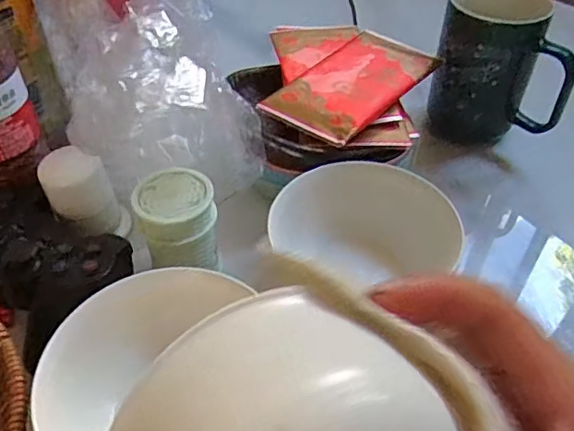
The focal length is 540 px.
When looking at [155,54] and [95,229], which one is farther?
[95,229]

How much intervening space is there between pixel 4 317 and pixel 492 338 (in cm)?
31.4

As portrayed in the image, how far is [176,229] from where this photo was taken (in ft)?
1.079

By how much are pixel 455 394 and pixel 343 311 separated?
3.7 centimetres

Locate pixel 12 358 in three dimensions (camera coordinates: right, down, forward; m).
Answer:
(-0.134, 0.070, 0.264)

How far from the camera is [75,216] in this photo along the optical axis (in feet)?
1.232

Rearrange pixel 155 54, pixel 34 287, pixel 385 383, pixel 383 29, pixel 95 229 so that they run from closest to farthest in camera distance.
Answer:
pixel 385 383 < pixel 155 54 < pixel 34 287 < pixel 95 229 < pixel 383 29

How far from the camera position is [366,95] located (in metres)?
0.393

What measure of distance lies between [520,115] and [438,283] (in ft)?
1.170

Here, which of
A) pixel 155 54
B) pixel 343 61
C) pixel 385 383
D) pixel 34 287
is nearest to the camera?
pixel 385 383

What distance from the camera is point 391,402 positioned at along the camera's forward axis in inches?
5.58

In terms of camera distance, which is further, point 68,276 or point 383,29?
point 383,29

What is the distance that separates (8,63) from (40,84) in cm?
7.7

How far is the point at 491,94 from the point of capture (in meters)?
0.441

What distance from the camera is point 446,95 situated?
0.469 metres

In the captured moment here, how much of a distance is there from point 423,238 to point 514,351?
179 mm

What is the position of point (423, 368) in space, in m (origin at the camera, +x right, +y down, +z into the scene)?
(0.037, 0.042, 0.148)

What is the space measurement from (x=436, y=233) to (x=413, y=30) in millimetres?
340

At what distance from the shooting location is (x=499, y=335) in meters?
0.171

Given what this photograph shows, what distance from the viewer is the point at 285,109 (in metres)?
0.391

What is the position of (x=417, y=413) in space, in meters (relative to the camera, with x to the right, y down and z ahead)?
(0.034, 0.051, 0.139)

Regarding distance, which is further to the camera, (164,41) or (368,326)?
(164,41)

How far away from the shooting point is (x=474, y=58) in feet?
1.421
